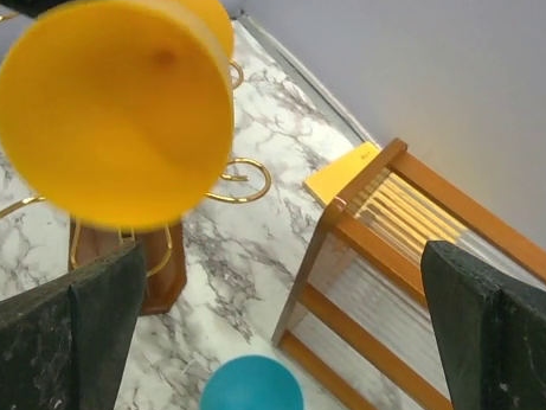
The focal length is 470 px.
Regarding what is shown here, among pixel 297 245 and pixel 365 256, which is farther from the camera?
pixel 297 245

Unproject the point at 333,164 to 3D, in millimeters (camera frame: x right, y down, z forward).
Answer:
(96, -65, 733)

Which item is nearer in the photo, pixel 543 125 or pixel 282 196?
pixel 543 125

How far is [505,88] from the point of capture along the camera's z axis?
550 mm

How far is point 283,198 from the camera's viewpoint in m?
0.700

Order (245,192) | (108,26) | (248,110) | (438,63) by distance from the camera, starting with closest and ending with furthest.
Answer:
(108,26) → (438,63) → (245,192) → (248,110)

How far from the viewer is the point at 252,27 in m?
0.924

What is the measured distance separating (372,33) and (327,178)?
23.2cm

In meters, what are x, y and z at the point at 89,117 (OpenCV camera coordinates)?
(-0.065, -0.031, 0.169)

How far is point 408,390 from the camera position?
40.7cm

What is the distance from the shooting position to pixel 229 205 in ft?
2.226

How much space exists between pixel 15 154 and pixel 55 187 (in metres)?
0.017

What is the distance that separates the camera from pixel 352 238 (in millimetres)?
327

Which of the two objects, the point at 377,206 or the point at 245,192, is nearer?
the point at 377,206

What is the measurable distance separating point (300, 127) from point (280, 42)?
8.91 inches

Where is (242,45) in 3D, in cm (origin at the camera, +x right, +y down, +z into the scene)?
(-5.8, -30.2, 88.0)

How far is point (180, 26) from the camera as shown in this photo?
14.9 cm

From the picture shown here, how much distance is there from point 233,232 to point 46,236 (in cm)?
23.9

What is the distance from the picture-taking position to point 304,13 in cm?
81.1

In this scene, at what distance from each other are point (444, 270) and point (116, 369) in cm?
9.2

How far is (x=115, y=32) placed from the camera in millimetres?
151

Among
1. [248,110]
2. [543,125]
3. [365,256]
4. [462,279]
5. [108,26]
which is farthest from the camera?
[248,110]

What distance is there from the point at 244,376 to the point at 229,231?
26.5 cm
